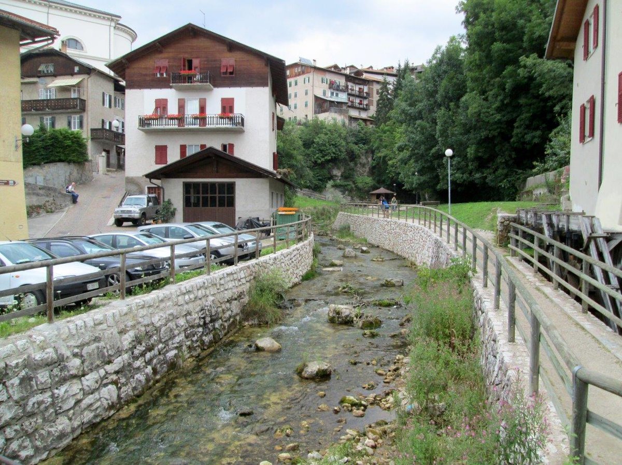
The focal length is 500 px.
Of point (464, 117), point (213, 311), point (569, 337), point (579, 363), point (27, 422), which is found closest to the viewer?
point (579, 363)

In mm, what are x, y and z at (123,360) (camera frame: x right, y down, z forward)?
(-2909, 1984, 7816)

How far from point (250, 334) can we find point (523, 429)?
8.56m

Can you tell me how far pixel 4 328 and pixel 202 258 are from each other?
8.33 metres

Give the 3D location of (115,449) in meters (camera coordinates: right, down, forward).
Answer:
(-2.57, 2.86, 6.62)

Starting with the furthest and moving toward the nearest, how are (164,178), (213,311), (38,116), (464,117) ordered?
(38,116) → (464,117) → (164,178) → (213,311)

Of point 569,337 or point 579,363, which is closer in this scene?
point 579,363

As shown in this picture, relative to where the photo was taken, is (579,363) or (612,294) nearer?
(579,363)

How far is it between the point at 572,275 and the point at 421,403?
827 cm

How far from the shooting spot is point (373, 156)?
74.8 meters

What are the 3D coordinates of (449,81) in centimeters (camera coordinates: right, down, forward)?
(1175, -1285, 4281)

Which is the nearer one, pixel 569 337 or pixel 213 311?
pixel 569 337

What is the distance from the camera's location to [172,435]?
23.2ft

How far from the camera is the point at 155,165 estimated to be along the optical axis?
36.3 meters

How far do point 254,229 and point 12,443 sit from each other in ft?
29.4

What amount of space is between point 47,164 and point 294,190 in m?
20.0

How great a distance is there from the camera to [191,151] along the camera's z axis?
3641cm

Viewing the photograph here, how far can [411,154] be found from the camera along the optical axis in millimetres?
46656

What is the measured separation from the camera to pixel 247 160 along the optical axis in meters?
36.2

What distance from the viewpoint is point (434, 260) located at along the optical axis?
18.1m

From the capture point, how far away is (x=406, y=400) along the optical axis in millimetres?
7613

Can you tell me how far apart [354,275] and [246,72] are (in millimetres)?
21011

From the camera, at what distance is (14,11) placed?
52.8 meters
